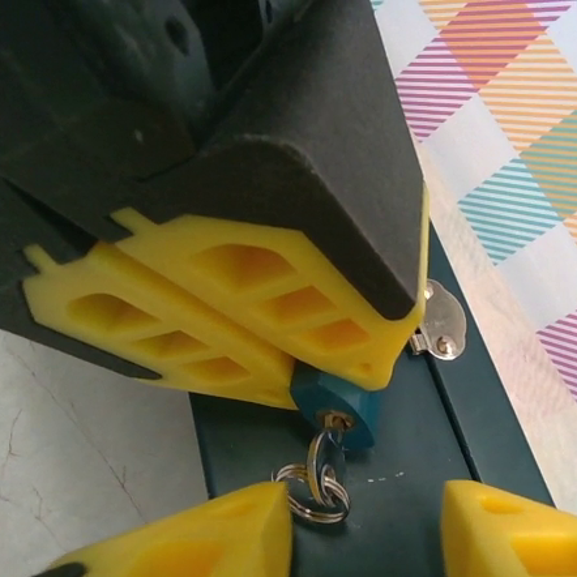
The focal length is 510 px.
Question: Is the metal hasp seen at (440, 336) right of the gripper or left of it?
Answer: right

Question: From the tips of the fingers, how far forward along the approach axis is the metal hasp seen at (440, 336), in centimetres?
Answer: 4.7

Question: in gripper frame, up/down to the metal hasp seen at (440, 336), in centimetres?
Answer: up by 1.0

